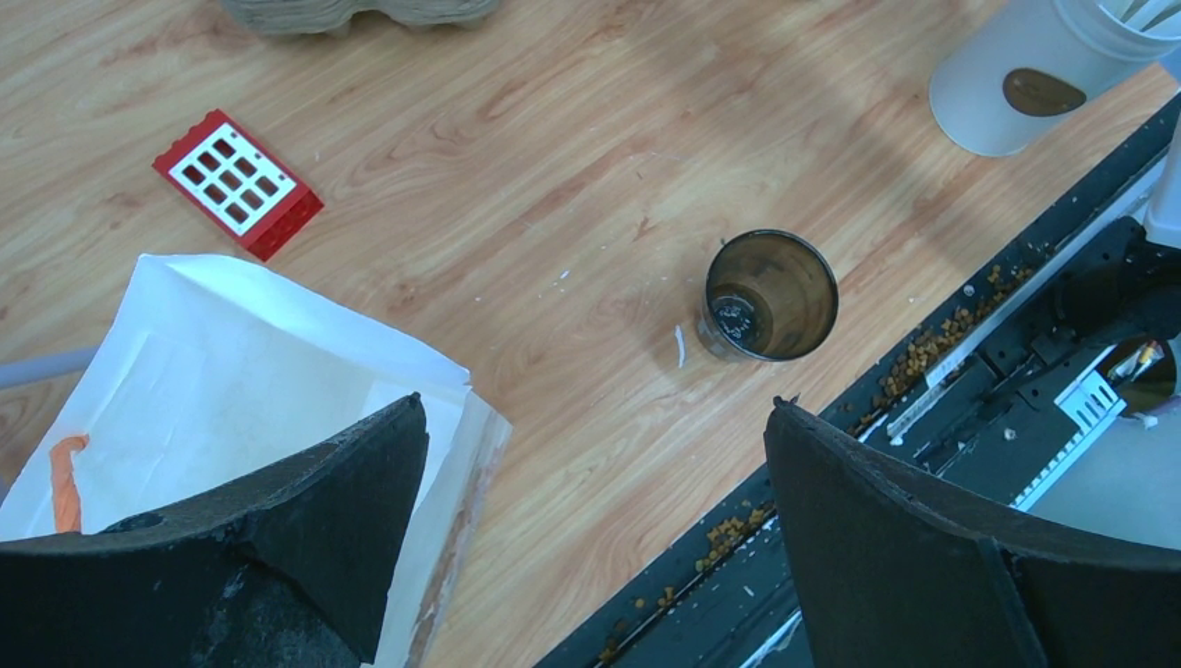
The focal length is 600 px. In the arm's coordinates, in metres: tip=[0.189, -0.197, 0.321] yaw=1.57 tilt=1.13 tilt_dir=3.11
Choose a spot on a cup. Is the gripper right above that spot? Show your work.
Cup: pixel (769, 299)
Where the gripper would land: (566, 458)
Error right in the picture ≈ 0.154 m
Error up in the picture ≈ 0.120 m
Picture right, in the arm's axes = (cos(yaw), sin(yaw)) = (cos(1.57), sin(1.57)) = (0.001, 1.000)
Picture up, in the arm's axes = (-sin(yaw), cos(yaw)) = (-1.000, 0.001)
Move = error right × picture right + error up × picture up = 0.154 × (0.001, 1.000) + 0.120 × (-1.000, 0.001) = (-0.120, 0.154) m
Goal = tip + move = (0.189, -0.197) + (-0.120, 0.154) = (0.069, -0.043) m
Distance to move = √((-0.120)² + 0.154²) = 0.195 m
Lined up (within 0.02 m)? 0.195 ≥ 0.02, so no
